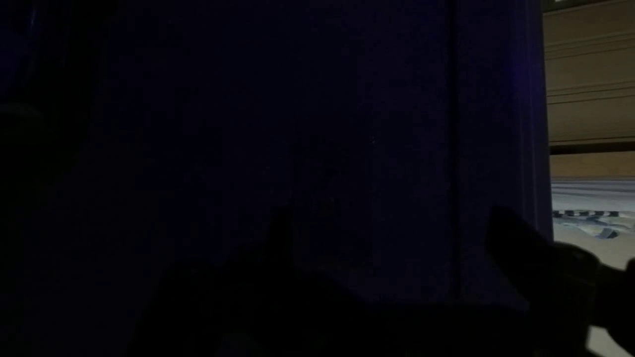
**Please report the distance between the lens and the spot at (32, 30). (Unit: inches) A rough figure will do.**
13 in

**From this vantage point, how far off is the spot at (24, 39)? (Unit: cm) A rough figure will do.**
32 cm

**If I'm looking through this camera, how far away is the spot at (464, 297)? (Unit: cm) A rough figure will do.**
20 cm

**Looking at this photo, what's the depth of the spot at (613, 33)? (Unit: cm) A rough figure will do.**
86 cm

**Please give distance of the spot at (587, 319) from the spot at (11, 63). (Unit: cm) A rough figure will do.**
43 cm

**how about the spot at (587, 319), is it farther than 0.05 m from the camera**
yes

